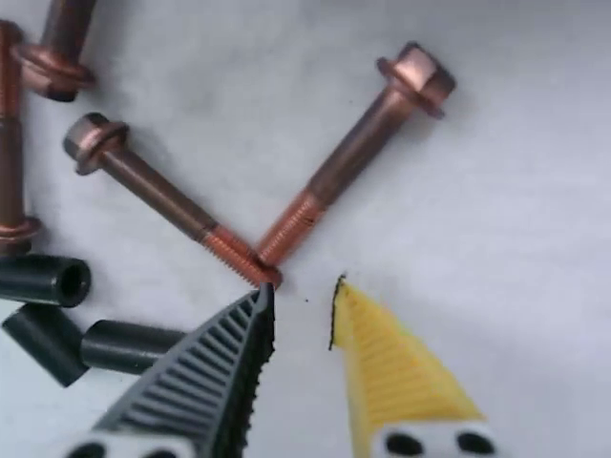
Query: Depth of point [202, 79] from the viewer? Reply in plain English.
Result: Looking through the camera, point [202, 79] is about 5.4 in away.
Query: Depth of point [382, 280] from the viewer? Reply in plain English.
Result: Looking through the camera, point [382, 280] is about 5.9 in away.
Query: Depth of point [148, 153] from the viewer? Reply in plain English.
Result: Looking through the camera, point [148, 153] is about 6.0 in away.
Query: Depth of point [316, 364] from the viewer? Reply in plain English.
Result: Looking through the camera, point [316, 364] is about 6.7 in away.
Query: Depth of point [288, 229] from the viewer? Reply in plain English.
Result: Looking through the camera, point [288, 229] is about 5.6 in away.
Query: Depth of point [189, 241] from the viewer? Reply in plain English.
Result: Looking through the camera, point [189, 241] is about 6.4 in away.
